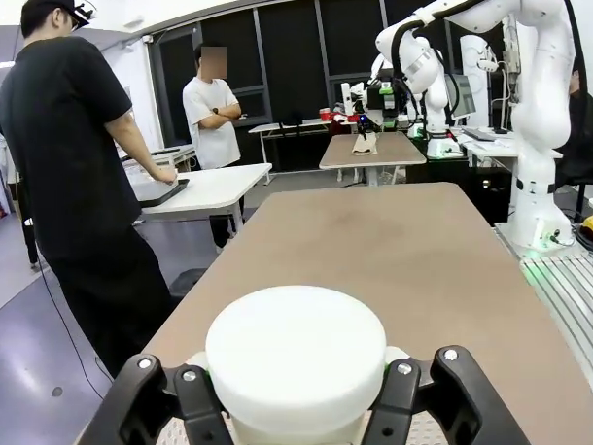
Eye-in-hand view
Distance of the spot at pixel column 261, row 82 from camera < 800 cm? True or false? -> true
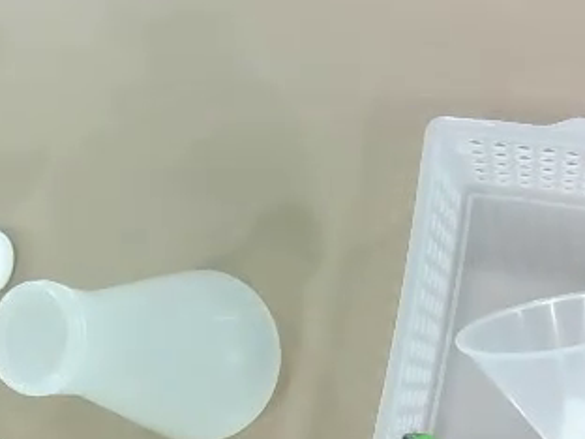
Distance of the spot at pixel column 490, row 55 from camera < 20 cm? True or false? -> false
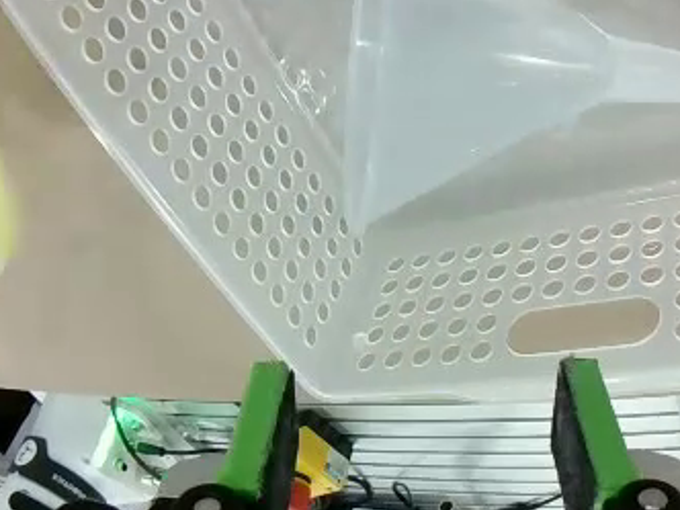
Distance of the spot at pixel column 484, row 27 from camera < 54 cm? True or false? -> true
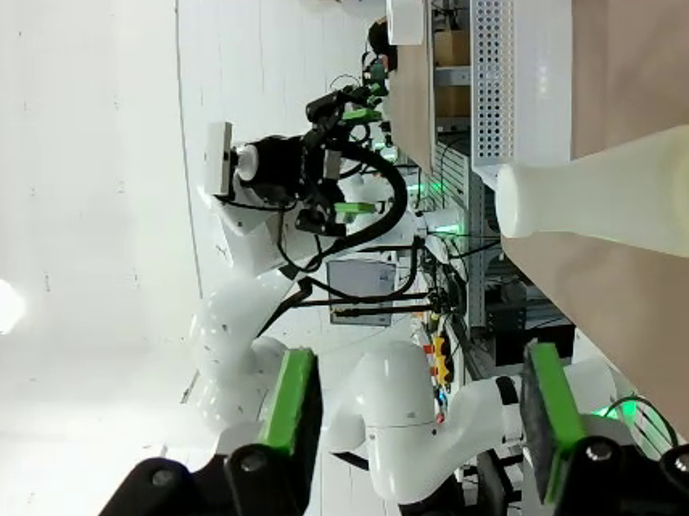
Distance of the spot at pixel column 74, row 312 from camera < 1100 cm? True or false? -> true
